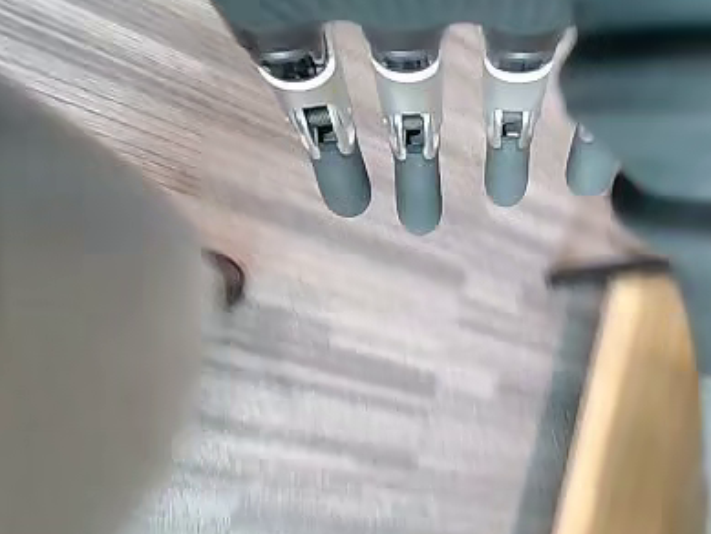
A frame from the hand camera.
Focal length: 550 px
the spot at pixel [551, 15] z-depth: 0.072 m.
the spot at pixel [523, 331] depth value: 0.605 m.
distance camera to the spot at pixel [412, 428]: 0.560 m.
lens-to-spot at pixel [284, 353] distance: 0.533 m.
